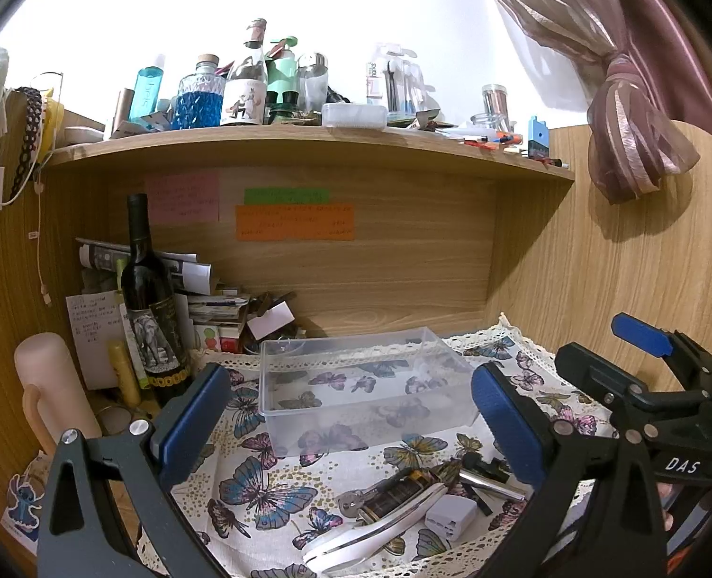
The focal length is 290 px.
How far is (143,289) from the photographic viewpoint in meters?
0.276

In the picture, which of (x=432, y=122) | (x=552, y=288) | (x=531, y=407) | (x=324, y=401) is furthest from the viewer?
(x=552, y=288)

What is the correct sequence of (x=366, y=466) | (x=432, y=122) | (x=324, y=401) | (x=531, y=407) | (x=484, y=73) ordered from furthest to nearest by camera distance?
1. (x=484, y=73)
2. (x=324, y=401)
3. (x=432, y=122)
4. (x=366, y=466)
5. (x=531, y=407)

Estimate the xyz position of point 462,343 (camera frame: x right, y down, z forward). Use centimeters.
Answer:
(20.9, 10.9, 54.2)

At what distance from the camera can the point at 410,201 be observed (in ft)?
1.717

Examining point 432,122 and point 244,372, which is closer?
point 432,122

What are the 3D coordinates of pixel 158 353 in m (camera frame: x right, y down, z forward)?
(-0.243, 0.081, 0.293)

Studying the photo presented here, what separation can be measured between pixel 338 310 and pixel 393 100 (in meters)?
0.399

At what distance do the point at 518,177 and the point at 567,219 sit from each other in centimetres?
11.4

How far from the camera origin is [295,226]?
0.487 m

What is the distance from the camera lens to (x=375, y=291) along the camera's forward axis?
1.835ft

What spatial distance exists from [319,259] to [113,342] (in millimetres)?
371

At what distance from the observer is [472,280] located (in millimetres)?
609

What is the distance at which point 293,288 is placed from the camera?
20.37 inches

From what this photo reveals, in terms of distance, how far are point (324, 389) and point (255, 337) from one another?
0.136 m

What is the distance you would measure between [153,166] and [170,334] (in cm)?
25.1

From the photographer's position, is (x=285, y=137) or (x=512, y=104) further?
(x=512, y=104)

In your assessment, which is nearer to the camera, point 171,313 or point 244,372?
point 171,313

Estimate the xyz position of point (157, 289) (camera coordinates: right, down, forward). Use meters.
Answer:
(-0.236, 0.002, 0.289)

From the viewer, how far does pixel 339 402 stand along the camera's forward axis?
385 mm

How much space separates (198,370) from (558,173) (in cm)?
62.6

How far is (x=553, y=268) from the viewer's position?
1.403 ft

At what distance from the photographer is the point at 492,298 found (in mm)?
601
